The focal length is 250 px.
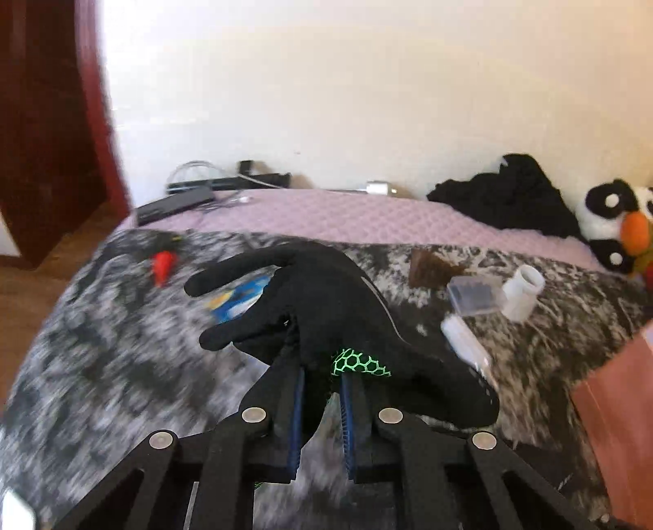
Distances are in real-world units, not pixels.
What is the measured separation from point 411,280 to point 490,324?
0.411ft

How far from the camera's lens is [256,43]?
1.305 ft

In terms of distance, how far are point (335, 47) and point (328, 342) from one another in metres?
0.552

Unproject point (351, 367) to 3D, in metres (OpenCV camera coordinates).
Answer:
(0.010, 0.032, 0.091)

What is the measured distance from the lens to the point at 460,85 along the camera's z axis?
41.9 cm

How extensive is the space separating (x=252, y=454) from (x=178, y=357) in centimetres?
23.6

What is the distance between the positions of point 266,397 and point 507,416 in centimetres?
27.7

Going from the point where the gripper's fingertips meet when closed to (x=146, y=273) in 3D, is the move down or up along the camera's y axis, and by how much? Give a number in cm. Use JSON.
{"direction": "up", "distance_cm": 3.4}

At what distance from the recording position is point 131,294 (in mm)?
305

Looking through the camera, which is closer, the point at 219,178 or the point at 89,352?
the point at 89,352

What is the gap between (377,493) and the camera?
6.82 inches

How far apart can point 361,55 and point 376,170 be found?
25.8cm

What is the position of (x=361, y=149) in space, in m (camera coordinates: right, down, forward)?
(0.085, -0.266, 0.550)

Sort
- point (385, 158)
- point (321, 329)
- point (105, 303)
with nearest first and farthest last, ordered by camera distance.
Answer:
1. point (321, 329)
2. point (105, 303)
3. point (385, 158)

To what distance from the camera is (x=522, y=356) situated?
0.272 meters

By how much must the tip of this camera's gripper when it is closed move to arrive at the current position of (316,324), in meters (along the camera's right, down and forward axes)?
(-0.002, -0.017, -0.034)

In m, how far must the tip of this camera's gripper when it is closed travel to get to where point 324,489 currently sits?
0.149

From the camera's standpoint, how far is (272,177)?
575mm

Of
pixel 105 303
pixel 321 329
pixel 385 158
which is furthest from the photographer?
pixel 385 158

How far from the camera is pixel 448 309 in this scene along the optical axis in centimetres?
31.4

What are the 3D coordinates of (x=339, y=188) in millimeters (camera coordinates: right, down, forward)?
(40, -196, 617)

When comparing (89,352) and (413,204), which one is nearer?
(89,352)

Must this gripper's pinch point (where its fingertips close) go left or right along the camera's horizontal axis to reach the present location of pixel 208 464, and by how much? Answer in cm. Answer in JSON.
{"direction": "left", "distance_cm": 2.6}

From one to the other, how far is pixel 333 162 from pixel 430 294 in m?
0.383

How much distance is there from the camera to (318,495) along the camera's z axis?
17.1 cm

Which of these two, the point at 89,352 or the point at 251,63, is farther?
the point at 251,63

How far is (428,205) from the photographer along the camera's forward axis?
0.532 m
